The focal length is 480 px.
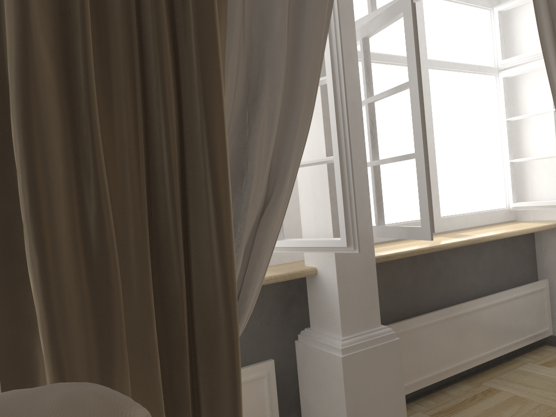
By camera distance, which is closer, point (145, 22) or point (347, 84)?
point (145, 22)

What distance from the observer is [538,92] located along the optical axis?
3.04 m

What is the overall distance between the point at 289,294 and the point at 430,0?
201cm

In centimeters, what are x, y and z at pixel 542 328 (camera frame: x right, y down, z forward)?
(162, 74, 296)

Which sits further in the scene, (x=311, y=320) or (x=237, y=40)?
(x=311, y=320)

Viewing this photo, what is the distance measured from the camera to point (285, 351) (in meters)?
2.10

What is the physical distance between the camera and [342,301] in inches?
71.2

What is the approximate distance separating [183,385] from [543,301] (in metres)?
2.67

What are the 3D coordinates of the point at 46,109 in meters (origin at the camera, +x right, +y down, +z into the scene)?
(-0.41, -0.17, 0.85)

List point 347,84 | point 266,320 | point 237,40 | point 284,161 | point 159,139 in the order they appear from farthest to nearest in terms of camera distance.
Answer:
point 266,320
point 347,84
point 284,161
point 237,40
point 159,139

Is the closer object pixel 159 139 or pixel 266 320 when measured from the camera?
pixel 159 139

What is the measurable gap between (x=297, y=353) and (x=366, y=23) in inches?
55.5

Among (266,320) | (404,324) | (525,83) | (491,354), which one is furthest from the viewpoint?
(525,83)

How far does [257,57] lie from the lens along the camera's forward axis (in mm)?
1260

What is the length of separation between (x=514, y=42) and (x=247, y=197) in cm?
276

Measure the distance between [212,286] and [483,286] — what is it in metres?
2.27

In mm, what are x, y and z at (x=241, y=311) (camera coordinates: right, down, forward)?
(-89, 250, 1171)

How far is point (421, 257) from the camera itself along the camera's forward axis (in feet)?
8.42

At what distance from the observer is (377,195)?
6.87 ft

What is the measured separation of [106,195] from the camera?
2.98 ft

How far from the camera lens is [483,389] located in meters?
2.52

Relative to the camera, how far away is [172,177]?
1027 millimetres

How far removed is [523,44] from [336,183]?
2.26m
